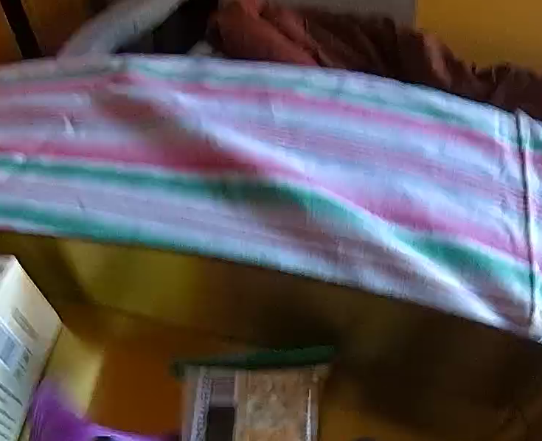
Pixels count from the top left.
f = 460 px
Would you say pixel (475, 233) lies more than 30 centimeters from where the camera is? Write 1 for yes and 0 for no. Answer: 0
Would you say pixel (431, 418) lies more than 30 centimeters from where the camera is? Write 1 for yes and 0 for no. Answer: 0
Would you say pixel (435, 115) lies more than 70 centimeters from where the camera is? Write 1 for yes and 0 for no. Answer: 0
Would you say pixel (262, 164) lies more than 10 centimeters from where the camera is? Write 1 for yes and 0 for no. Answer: 1
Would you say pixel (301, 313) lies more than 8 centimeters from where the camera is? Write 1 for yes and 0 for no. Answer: 1
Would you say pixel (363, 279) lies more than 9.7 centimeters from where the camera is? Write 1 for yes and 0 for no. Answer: 1
